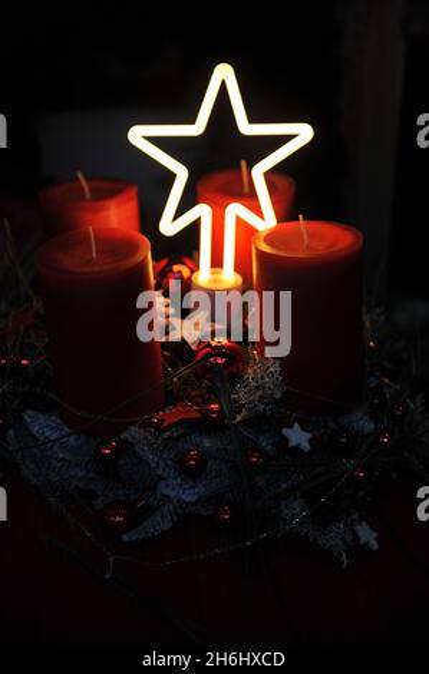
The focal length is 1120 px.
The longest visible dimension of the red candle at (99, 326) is 13 cm.
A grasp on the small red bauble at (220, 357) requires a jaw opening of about 3 cm.
